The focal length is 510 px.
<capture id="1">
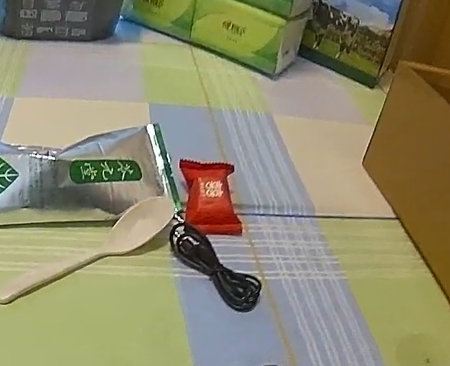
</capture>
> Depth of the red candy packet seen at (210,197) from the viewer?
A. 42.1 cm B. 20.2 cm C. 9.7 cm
A.
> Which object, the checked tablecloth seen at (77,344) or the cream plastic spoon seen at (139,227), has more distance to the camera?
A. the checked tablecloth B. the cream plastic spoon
B.
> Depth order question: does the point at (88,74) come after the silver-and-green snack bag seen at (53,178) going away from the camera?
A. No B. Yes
B.
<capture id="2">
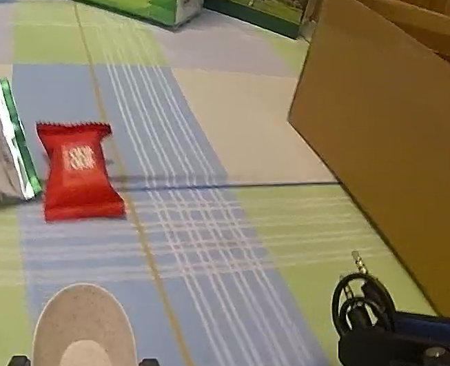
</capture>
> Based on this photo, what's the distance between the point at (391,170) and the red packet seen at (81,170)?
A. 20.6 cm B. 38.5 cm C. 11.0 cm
A.
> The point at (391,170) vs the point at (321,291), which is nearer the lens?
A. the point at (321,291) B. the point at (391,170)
A.
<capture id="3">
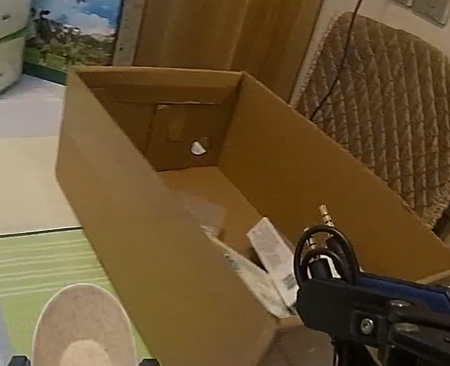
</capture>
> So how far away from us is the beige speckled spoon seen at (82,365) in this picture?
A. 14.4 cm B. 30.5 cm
A.
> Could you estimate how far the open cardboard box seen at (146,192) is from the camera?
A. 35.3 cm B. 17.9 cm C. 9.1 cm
A.
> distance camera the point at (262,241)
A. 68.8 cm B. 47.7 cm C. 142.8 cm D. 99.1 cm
B.
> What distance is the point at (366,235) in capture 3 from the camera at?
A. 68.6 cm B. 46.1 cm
B.
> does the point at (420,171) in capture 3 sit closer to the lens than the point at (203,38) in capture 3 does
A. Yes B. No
A.
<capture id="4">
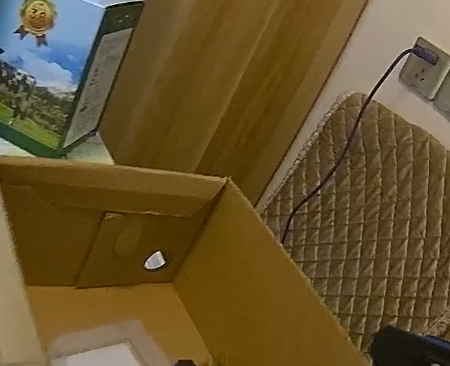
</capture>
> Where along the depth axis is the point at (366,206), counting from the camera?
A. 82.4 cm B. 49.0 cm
A.
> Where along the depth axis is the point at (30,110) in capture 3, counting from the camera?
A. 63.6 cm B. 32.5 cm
A.
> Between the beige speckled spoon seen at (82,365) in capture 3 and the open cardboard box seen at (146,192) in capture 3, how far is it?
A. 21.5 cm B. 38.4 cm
A.
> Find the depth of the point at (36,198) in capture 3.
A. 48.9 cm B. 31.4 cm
A.
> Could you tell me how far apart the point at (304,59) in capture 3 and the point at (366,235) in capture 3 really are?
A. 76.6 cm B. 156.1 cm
A.
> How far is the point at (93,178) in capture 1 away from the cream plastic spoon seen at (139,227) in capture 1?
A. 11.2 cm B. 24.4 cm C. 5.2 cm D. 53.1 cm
C.
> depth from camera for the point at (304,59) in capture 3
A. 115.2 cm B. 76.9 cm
A.
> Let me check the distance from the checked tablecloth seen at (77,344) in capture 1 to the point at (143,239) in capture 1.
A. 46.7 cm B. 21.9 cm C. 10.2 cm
C.
